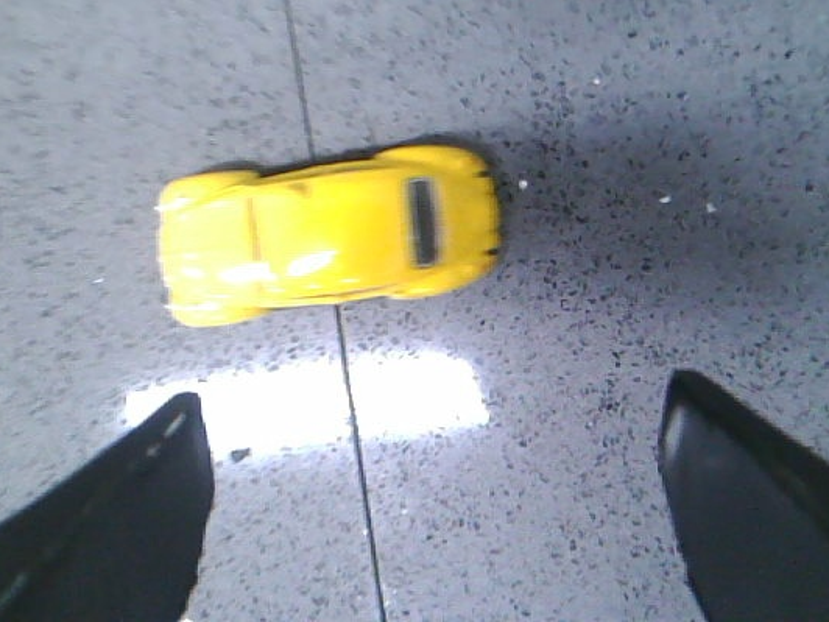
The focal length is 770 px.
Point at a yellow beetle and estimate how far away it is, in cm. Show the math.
Location: (401, 223)
Endpoints: (159, 256), (497, 209)
Size in pixels = √((497 − 159)² + (256 − 209)²) = 341 px
Actual size ≈ 10.6 cm
Depth = focal length × actual size / size in pixels = 770 × 10.6 / 341 = 23.9 cm
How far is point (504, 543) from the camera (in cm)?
25.2
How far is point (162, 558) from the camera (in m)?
0.09
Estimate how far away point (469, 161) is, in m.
0.24
